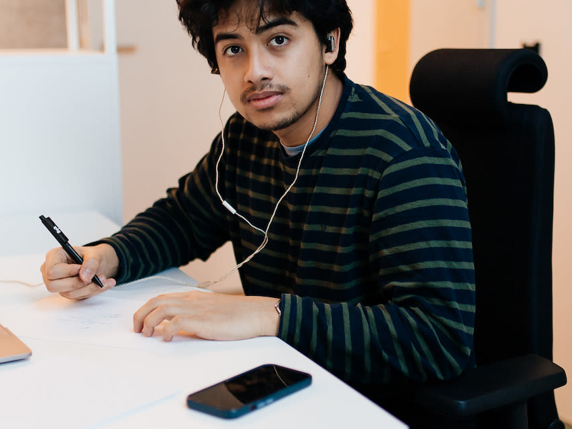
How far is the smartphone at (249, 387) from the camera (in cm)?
93.8
